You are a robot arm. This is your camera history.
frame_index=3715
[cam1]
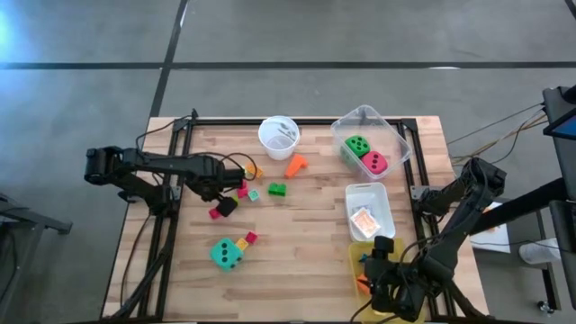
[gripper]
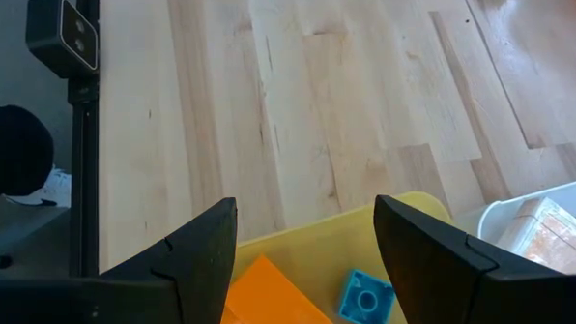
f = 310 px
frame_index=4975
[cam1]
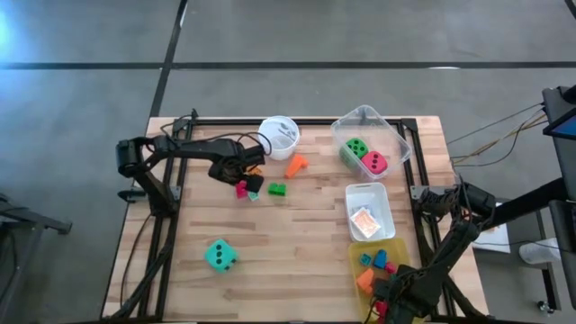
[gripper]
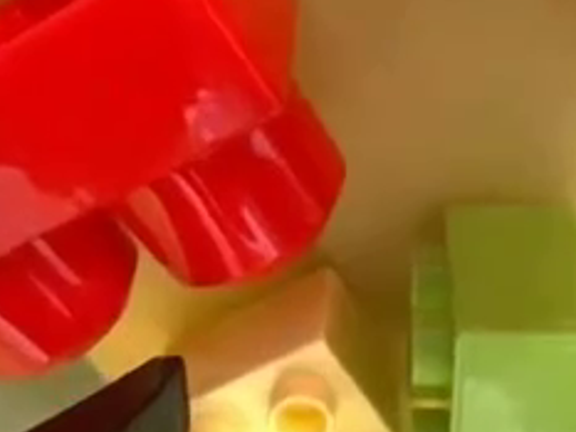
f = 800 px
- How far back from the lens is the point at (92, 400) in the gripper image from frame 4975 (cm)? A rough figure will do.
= 9
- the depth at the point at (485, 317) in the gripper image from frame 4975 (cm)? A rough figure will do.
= 9
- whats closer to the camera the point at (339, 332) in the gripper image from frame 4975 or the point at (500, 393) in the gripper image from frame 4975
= point at (500, 393) in the gripper image from frame 4975
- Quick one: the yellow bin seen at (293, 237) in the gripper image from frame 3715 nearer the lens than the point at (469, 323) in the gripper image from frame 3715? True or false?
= false
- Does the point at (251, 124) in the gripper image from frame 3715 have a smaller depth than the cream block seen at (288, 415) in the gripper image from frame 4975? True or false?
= false
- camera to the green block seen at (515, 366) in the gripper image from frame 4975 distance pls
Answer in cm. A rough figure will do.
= 9
